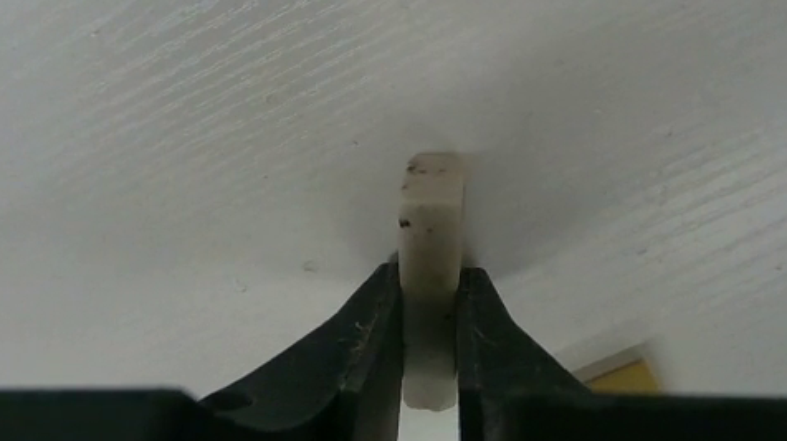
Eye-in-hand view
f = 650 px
Edge to edge, how wide is the pale eraser? In cm, please.
1.1 cm
Tell me how long the pale eraser is, end to end. In cm, please.
5.6 cm
So how far away from us is the worktop in this picture? In cm, please.
12.4 cm
What's the distance from my viewpoint to the pale eraser? In cm, please.
11.9 cm
